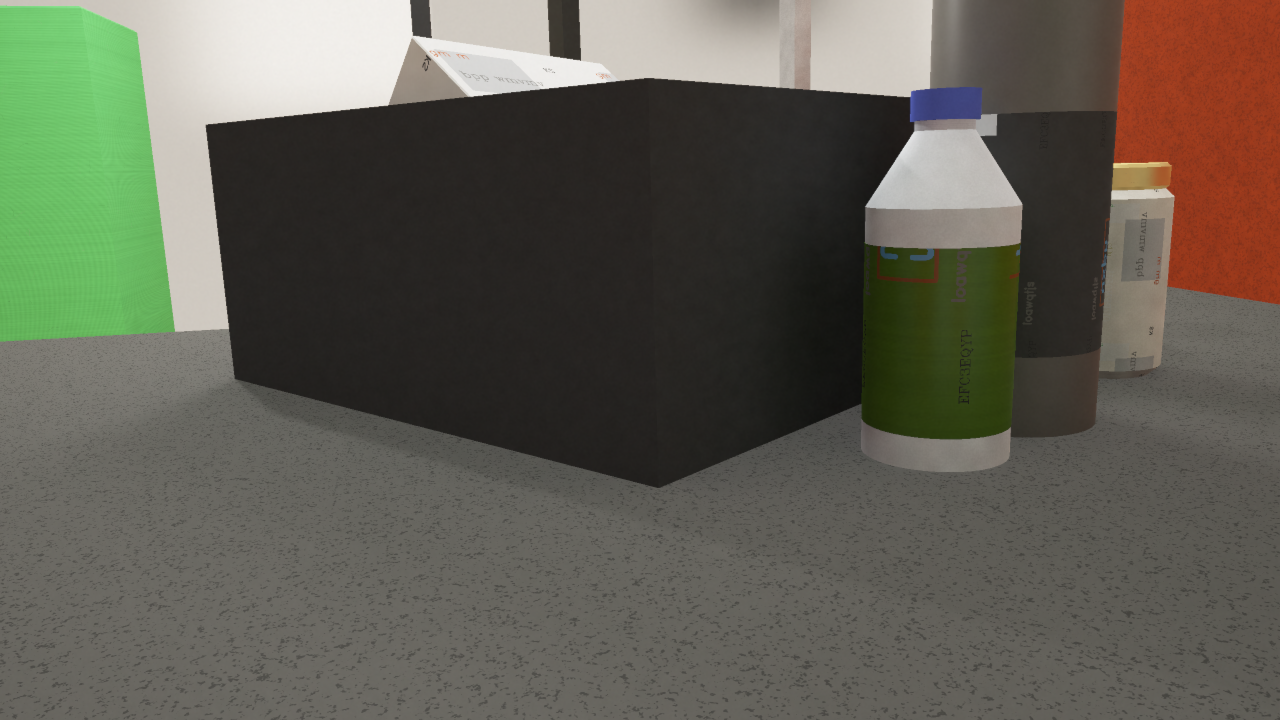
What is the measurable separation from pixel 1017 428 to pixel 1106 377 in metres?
0.15

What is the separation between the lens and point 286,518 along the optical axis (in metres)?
0.39

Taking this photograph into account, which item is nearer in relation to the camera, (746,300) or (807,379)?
(746,300)

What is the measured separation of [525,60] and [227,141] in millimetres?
196

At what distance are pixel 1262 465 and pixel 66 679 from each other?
1.511 ft

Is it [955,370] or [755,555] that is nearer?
[755,555]

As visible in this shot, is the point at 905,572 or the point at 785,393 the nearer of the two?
the point at 905,572

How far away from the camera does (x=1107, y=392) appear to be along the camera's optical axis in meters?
0.55

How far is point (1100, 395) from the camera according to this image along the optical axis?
21.52 inches

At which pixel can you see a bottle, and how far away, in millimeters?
(941, 296), 407 millimeters

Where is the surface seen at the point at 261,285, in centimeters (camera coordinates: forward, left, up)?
(61.0, 24.2, 4.8)

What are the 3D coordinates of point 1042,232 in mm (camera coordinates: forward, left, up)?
(449, -189, 60)

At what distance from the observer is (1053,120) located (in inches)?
17.27

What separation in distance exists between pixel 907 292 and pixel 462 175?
0.22 meters

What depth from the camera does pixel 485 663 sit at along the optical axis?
0.27m

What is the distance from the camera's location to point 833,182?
493 mm

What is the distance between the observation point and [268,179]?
582 millimetres

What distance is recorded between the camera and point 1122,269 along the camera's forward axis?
566 mm
